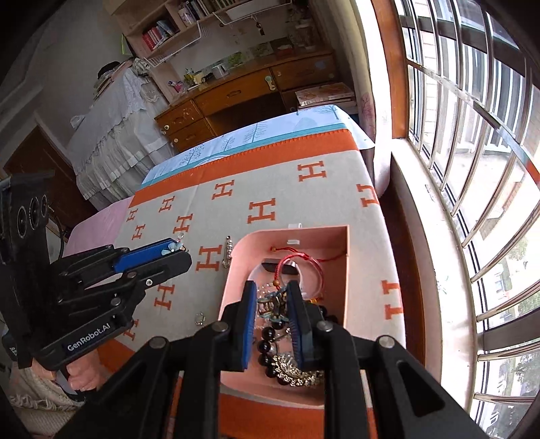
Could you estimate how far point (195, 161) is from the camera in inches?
20.66

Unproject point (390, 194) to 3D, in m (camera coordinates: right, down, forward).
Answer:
(0.612, -0.196, 0.914)

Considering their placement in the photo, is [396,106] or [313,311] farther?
[396,106]

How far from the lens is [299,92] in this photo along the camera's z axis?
2.639 ft

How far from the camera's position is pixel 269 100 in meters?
1.061

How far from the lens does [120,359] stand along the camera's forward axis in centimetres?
26.4

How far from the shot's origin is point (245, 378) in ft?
0.631

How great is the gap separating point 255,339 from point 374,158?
0.780 meters

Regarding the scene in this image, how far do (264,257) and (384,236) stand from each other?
156mm

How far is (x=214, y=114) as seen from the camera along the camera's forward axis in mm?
1146

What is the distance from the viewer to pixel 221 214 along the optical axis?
1.172 feet

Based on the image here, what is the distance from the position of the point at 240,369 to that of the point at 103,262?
14.4 centimetres

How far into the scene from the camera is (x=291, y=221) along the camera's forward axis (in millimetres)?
295

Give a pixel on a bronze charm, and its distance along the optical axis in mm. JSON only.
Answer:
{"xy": [272, 304], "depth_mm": 129}

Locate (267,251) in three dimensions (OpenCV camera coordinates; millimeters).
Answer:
(-4, 24, 266)

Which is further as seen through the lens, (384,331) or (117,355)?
(117,355)

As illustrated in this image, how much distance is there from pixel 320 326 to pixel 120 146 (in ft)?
5.753

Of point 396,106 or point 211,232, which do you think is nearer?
point 211,232
